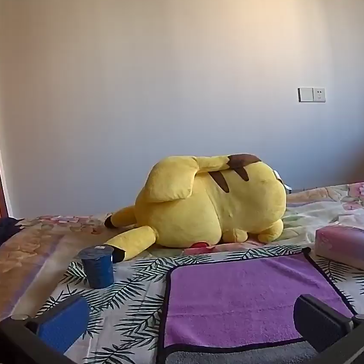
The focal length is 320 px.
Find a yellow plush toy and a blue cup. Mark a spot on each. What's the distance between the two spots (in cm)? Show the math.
Yellow plush toy: pixel (207, 205), depth ≈ 77.3 cm
Blue cup: pixel (98, 266), depth ≈ 56.1 cm
Gap in the image plane ≈ 24.0 cm
Depth gap = 77.3 - 56.1 = 21.2 cm
Distance = √(gap in the image plane² + depth gap²) = √(24.0² + 21.2²) = 32.0 cm
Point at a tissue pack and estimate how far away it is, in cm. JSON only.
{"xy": [355, 246], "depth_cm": 55.2}
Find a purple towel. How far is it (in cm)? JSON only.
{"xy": [245, 304], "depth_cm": 48.1}
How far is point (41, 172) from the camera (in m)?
1.774
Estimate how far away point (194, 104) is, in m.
1.687
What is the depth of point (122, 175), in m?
1.801
